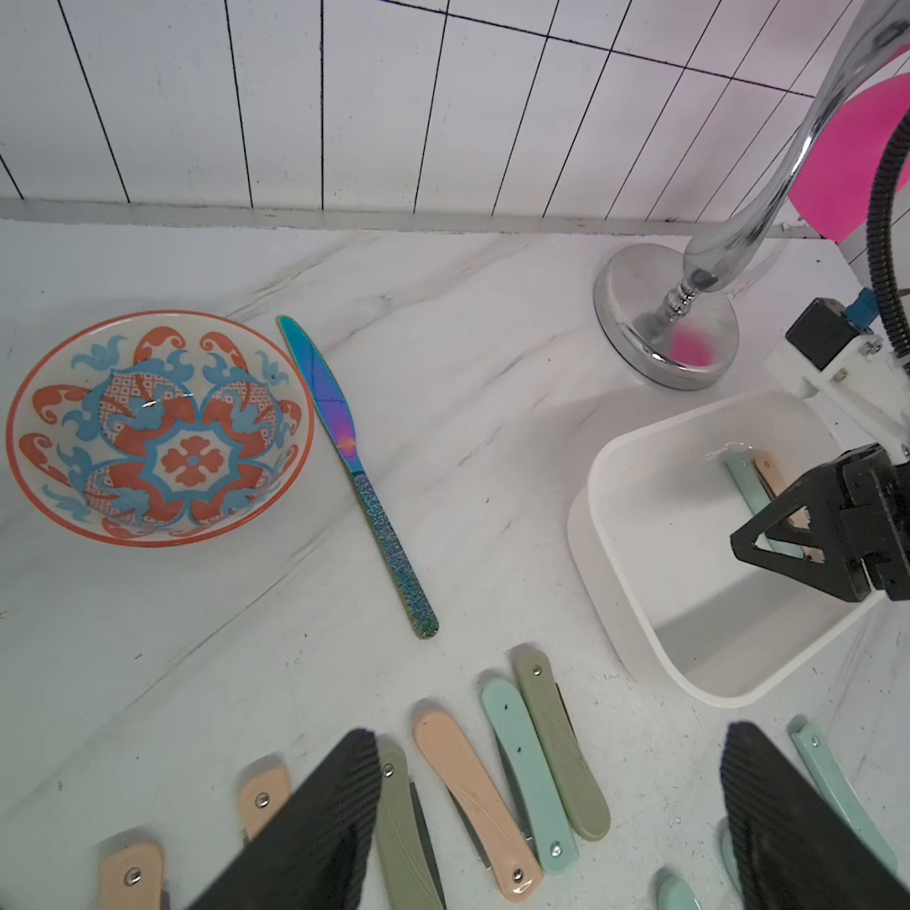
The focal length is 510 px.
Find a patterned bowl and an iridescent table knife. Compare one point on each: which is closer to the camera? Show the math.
Patterned bowl: pixel (160, 428), depth ~ 28.4 cm
Iridescent table knife: pixel (332, 412), depth ~ 33.3 cm
Depths: 28.4 < 33.3
Closer to the camera: patterned bowl
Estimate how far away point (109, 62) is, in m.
0.298
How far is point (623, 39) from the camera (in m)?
0.405
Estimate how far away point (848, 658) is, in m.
0.410
